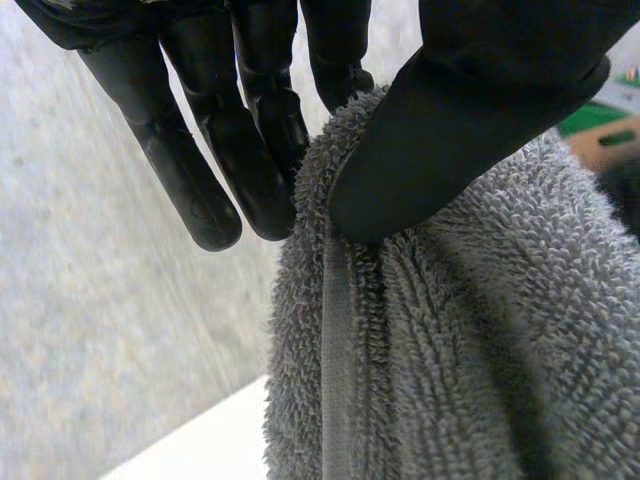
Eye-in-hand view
<question>Depth reading at the surface at (x=71, y=167)?
1) 12 inches
2) 47 inches
3) 24 inches</question>
<answer>3) 24 inches</answer>
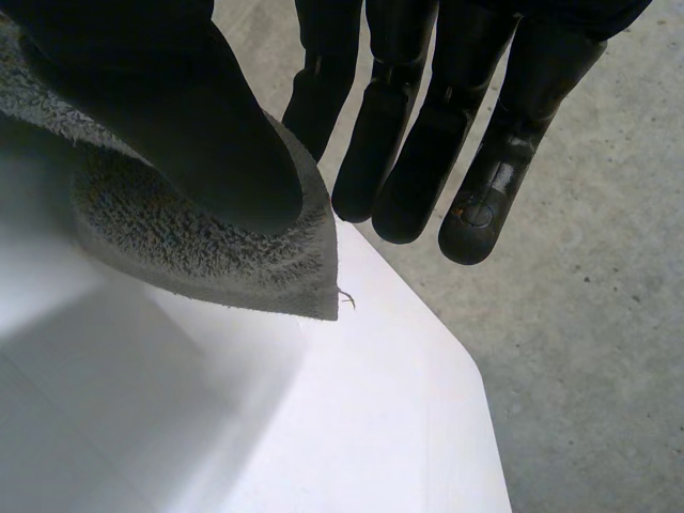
<question>Depth reading at the tabletop @ (x=266, y=428)?
1) 5 inches
2) 9 inches</question>
<answer>2) 9 inches</answer>
